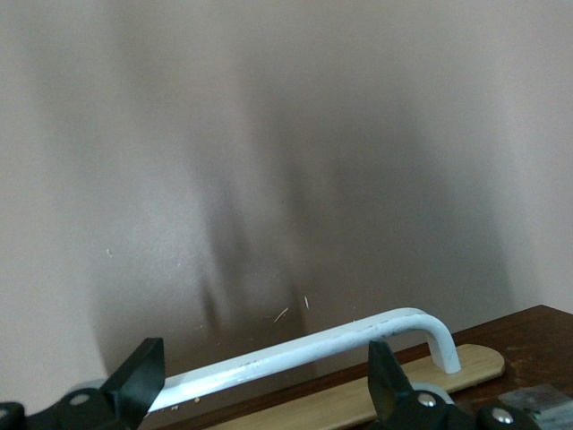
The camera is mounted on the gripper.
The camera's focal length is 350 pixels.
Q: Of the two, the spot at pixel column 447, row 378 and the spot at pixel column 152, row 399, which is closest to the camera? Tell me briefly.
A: Looks like the spot at pixel column 152, row 399.
